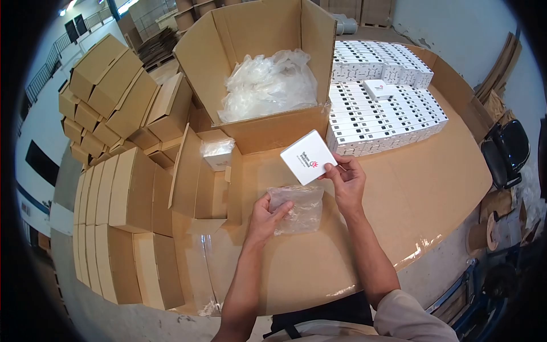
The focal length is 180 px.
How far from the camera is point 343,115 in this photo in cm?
47.3

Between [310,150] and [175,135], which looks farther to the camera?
[175,135]

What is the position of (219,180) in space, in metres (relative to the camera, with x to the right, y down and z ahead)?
(-0.193, 0.062, 0.491)

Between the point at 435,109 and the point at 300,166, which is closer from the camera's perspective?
the point at 300,166

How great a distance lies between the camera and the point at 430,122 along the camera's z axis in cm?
45.0

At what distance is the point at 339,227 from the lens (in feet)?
1.36

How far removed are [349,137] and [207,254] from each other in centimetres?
49.1

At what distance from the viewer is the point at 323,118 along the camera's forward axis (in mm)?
443

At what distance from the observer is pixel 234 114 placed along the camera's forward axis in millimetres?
458

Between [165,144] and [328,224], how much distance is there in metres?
0.53

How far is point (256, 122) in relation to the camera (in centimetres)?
42.1

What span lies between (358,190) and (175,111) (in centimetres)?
52.1

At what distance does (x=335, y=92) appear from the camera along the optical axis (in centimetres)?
52.3

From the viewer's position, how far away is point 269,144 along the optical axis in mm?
513

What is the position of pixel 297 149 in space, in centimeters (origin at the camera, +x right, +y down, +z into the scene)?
(2.4, -1.9, 33.9)

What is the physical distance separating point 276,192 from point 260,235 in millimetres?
99

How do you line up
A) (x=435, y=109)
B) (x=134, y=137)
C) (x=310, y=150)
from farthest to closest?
1. (x=435, y=109)
2. (x=134, y=137)
3. (x=310, y=150)

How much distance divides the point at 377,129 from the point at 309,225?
0.32m

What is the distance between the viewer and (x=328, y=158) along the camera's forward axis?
1.118 ft

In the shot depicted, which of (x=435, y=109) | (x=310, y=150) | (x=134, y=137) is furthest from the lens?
(x=435, y=109)

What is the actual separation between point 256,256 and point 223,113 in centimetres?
36.0

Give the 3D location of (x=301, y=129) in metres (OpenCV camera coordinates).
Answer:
(0.044, -0.079, 0.463)
